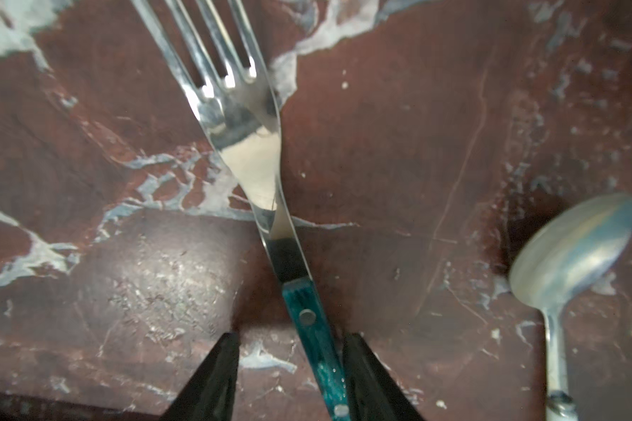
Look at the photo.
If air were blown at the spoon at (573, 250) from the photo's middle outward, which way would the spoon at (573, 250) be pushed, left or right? Right.
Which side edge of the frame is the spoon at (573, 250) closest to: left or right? Right.
